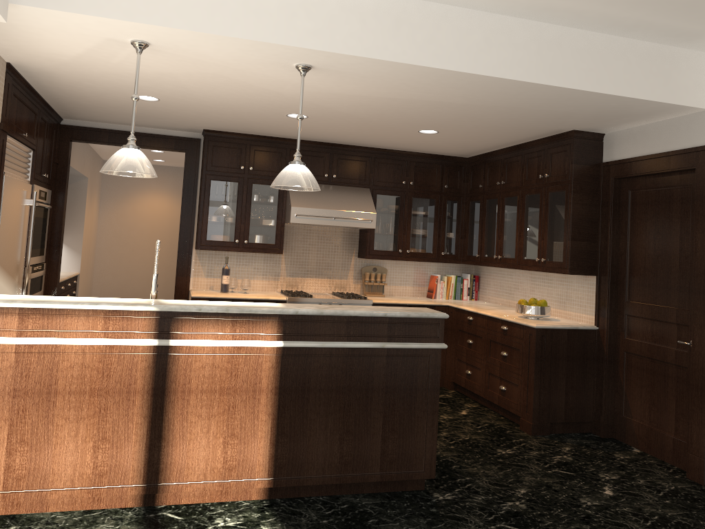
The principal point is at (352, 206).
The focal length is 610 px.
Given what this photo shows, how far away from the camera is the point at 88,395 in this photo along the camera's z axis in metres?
3.17

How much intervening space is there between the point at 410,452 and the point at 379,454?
0.20 metres

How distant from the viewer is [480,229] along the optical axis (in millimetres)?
6786

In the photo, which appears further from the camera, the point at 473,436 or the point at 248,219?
the point at 248,219

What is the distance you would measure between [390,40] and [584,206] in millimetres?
2624

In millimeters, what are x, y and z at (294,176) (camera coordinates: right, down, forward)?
(-353, -184, 3688)

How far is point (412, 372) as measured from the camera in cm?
369

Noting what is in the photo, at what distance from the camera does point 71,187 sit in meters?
8.05

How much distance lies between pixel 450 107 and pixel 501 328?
2.15 metres

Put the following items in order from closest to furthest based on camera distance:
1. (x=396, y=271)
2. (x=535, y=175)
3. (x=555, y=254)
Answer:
(x=555, y=254), (x=535, y=175), (x=396, y=271)

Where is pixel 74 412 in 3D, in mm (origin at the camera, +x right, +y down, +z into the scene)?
(-1444, 1063, 3151)

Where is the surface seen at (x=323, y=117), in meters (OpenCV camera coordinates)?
(-0.26, -0.79, 5.38)

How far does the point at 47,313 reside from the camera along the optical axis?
3.13 meters

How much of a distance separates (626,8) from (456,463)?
10.5ft

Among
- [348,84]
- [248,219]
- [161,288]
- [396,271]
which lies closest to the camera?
[348,84]

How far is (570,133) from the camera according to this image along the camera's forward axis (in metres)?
5.34

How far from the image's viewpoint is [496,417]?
18.1 ft

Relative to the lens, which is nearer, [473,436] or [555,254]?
[473,436]

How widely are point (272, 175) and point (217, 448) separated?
359 centimetres

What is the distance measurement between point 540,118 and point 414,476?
2893 mm

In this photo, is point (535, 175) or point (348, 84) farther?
point (535, 175)

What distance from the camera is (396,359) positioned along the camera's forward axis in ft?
12.0

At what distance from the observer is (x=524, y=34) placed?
3.92 m
